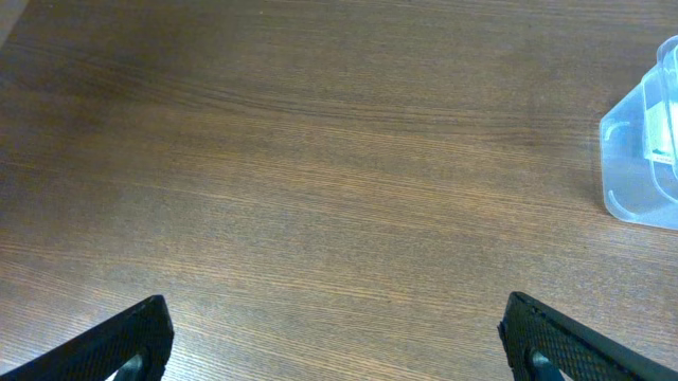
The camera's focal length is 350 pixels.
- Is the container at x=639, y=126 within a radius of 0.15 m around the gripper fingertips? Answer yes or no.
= no
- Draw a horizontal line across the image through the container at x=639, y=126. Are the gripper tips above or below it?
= below
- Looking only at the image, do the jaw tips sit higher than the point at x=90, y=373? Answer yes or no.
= yes
